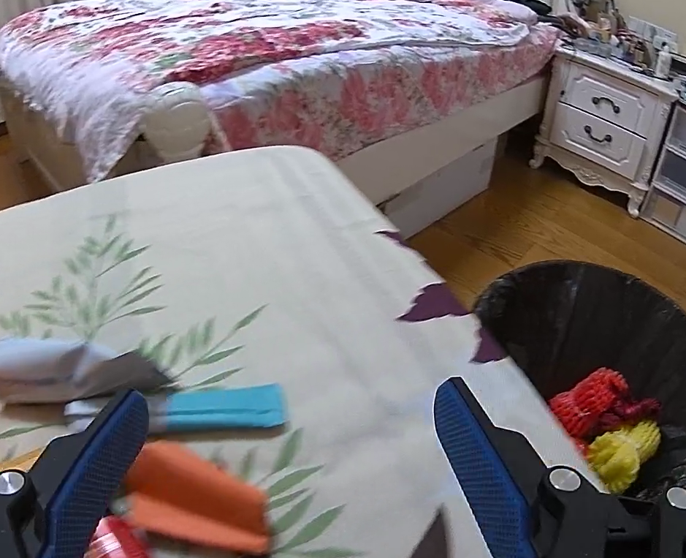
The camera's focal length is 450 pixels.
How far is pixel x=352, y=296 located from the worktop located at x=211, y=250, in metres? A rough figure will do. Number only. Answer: 0.09
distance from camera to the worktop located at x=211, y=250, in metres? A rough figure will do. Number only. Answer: 0.27
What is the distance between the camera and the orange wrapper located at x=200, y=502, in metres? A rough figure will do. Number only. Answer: 0.14
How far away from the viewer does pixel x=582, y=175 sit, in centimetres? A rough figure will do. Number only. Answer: 168
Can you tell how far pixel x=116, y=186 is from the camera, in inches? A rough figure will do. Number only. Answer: 13
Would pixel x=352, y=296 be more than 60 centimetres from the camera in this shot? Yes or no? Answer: no
